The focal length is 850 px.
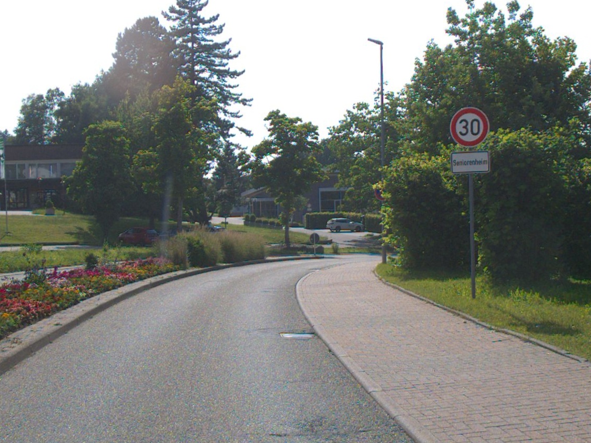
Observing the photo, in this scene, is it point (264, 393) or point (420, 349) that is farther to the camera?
point (420, 349)

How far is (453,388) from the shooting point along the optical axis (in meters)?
7.68

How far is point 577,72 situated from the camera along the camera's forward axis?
28204mm

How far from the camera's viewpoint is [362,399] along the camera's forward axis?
752cm

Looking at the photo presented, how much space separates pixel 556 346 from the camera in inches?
358

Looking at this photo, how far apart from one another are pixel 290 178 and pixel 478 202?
1711 inches

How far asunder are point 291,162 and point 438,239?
36.6m

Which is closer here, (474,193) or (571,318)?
(571,318)

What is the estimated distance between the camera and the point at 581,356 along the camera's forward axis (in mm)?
8448

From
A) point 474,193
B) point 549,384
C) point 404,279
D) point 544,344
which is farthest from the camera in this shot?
point 404,279

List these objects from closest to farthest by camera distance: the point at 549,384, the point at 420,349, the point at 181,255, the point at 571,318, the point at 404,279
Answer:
the point at 549,384 → the point at 420,349 → the point at 571,318 → the point at 404,279 → the point at 181,255

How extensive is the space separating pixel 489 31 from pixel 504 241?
1389 centimetres

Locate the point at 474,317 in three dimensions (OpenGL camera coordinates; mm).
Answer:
(2519, -1285, -12060)

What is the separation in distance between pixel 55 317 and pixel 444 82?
19024 mm

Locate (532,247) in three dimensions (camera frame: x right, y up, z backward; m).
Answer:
(4.65, -0.48, -16.78)

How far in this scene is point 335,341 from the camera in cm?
1088

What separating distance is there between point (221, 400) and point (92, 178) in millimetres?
61033

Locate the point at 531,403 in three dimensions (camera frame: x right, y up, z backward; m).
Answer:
(1.86, -1.37, -6.73)

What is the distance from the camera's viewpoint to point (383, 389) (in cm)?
785

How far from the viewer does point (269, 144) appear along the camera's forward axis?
192 ft

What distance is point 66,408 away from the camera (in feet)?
23.4

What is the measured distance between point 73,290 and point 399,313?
20.7ft

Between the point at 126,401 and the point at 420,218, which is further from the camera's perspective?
the point at 420,218
